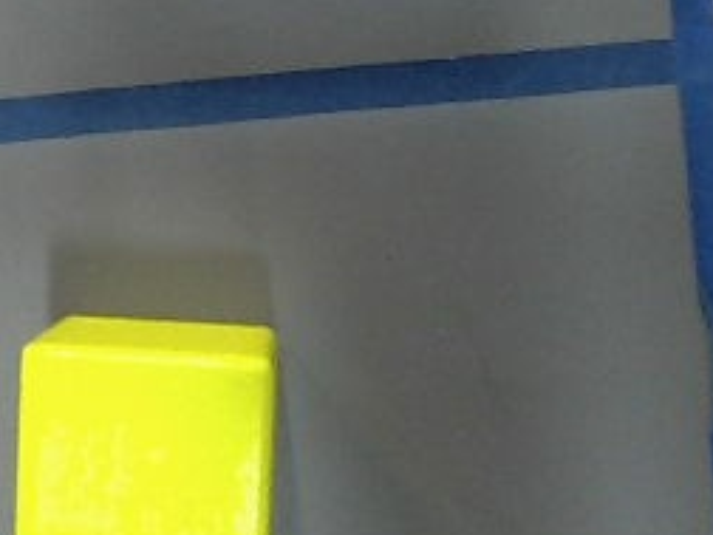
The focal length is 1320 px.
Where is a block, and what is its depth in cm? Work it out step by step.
Location: (145, 414)
Endpoints: (17, 459), (269, 470)
Apparent span = sqrt((269 - 17)^2 + (470 - 459)^2) = 252 px
True span ≈ 4.9 cm
Depth = focal length * true span / apparent span = 1320 * 4.9 / 252 = 25.7 cm
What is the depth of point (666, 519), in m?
0.311
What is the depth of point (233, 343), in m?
0.279
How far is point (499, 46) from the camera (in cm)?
30.3
